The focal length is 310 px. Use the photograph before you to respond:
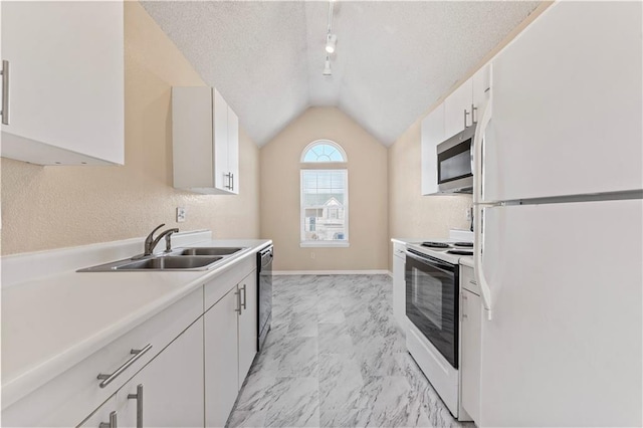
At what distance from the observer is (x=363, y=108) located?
5.13 m

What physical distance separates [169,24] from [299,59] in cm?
203

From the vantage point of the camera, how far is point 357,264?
19.7 feet

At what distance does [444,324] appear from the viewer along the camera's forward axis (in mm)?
1839

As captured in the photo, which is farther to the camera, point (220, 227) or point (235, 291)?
point (220, 227)

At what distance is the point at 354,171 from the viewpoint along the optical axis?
6023 mm

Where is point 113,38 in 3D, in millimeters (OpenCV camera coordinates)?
(-776, -653, 1144)

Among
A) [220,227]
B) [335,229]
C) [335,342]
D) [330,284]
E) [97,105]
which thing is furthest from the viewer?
[335,229]

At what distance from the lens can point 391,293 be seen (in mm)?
4539

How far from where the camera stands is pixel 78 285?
1.09m

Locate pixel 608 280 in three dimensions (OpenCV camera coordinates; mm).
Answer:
(623, 145, 667)

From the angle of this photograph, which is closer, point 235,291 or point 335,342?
point 235,291

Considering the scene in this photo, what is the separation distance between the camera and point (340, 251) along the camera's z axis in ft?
19.7

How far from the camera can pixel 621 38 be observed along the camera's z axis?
639 millimetres

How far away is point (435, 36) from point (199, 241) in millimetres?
2866

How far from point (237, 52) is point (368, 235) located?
4.05 m

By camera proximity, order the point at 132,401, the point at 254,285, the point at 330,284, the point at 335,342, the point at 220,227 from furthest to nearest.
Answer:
the point at 330,284 → the point at 220,227 → the point at 335,342 → the point at 254,285 → the point at 132,401

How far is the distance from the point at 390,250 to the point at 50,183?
524 centimetres

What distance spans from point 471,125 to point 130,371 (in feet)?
7.07

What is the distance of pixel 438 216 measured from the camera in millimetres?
3693

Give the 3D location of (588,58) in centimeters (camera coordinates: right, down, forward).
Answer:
(62, -36, 71)

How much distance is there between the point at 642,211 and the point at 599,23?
0.43 m

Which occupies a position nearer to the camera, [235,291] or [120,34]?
[120,34]
